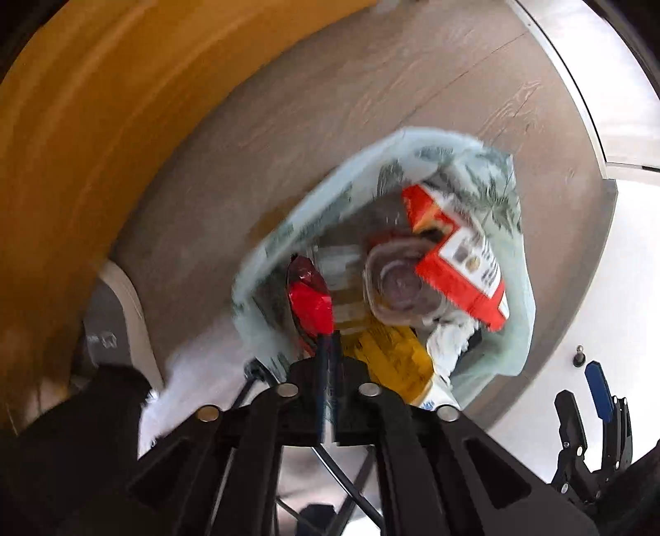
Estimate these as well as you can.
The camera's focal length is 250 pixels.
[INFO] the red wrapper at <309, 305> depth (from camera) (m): 0.159
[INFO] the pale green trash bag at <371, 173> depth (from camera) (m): 0.139
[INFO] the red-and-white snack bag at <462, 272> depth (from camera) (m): 0.144
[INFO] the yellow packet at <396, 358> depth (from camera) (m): 0.211
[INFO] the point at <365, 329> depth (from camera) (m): 0.246
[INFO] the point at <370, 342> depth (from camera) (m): 0.239
